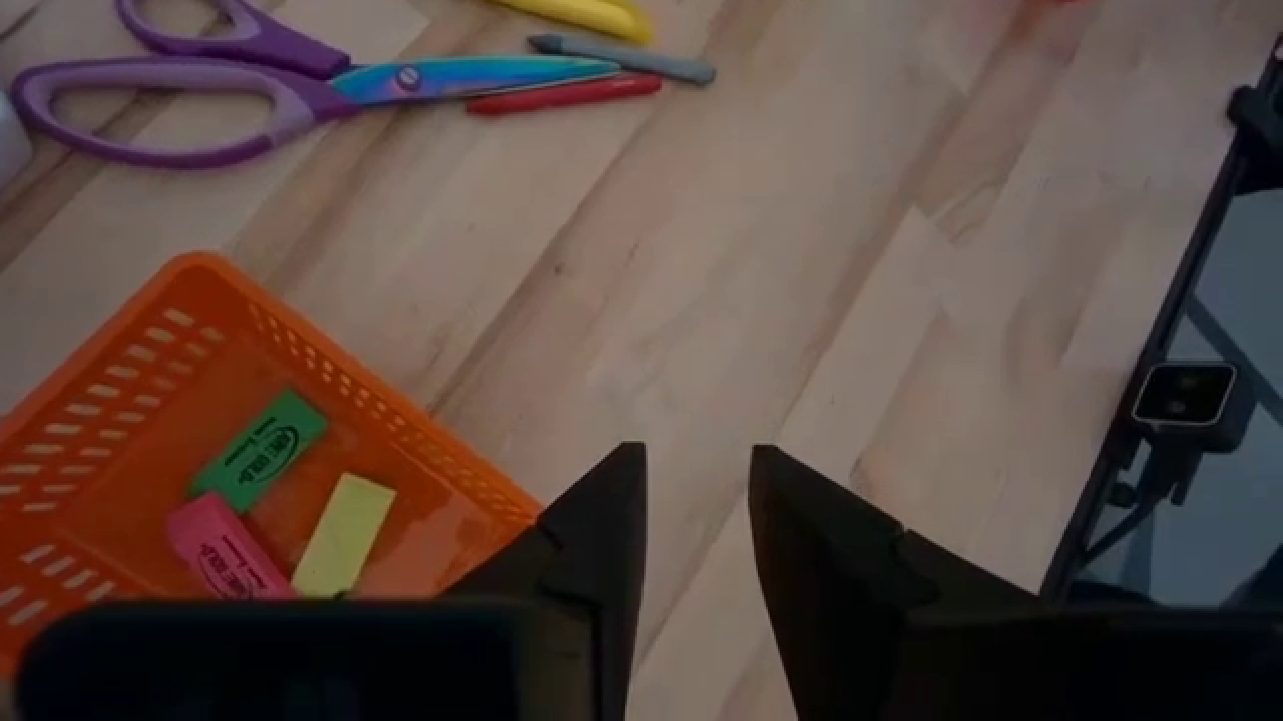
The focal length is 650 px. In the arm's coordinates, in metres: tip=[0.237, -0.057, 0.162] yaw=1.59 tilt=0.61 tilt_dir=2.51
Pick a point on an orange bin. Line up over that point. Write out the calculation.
Orange bin: pixel (183, 361)
Going straight down, the gripper lands at: (506, 462)
Gap right in the image ~ -0.111 m
Gap up in the image ~ 0.034 m
Image right, in the arm's axes = (cos(yaw), sin(yaw)) = (cos(1.59), sin(1.59)) = (-0.019, 1.000)
Image up, in the arm's axes = (-sin(yaw), cos(yaw)) = (-1.000, -0.019)
Move = gap right * image right + gap up * image up = -0.111 * (-0.019, 1.000) + 0.034 * (-1.000, -0.019) = (-0.032, -0.112) m
Target = tip + move = (0.237, -0.057) + (-0.032, -0.112) = (0.205, -0.169) m
Distance to move = sqrt((-0.032)**2 + (-0.112)**2) = 0.116 m
Already lined up (within 0.02 m)? 0.116 >= 0.02, so no
